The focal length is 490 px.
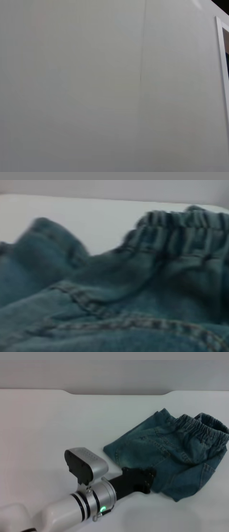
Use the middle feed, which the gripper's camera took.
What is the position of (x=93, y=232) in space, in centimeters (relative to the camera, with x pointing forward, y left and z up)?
(46.6, 1.9, 3.1)

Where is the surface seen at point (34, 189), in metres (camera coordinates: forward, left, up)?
(0.508, 0.082, 0.079)

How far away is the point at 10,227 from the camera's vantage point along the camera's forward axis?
41.3 centimetres

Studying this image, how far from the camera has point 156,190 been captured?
64.1 centimetres

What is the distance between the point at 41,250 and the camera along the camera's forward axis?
338mm

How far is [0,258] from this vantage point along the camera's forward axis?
0.333 m

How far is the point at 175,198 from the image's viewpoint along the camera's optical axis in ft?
2.227

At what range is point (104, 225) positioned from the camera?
19.51 inches

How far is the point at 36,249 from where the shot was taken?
33.7 centimetres

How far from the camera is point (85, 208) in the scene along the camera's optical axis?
0.529 metres

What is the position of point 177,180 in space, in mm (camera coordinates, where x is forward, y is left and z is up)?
(660, -85, 117)

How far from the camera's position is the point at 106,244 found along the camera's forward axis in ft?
1.476
